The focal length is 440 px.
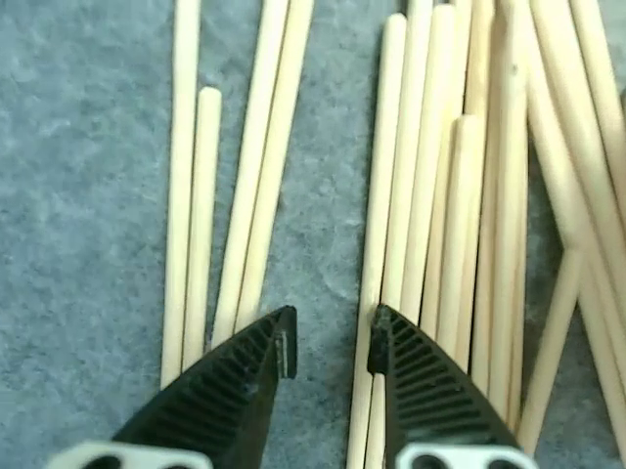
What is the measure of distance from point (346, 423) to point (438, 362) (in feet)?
0.19

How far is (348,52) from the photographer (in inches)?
4.46

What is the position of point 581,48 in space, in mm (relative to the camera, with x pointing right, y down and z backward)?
(64, -47, -110)

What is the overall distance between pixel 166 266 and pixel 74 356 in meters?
0.04

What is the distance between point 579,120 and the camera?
0.11 m

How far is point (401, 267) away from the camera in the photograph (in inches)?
4.92

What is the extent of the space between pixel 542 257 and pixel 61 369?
149 millimetres

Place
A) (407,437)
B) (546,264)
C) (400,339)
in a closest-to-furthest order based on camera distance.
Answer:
(407,437), (400,339), (546,264)

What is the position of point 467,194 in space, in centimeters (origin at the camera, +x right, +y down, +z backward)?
(3.7, -1.1, -11.6)

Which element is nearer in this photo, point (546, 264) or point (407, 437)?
point (407, 437)

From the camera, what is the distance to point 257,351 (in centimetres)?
10.5

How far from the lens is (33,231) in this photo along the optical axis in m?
0.12

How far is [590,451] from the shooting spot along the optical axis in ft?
0.49

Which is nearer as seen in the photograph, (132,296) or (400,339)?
(400,339)

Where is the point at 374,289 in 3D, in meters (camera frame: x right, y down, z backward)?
(0.014, 0.016, -0.127)

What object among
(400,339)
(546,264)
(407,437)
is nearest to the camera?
(407,437)

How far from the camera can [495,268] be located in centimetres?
12.3

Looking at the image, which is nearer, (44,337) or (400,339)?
(400,339)

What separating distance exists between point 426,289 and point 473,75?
0.06 m

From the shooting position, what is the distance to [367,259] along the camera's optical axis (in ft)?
0.41

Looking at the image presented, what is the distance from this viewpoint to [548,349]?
0.13 meters

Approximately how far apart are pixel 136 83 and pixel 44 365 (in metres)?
0.09

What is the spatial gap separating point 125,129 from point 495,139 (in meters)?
0.10
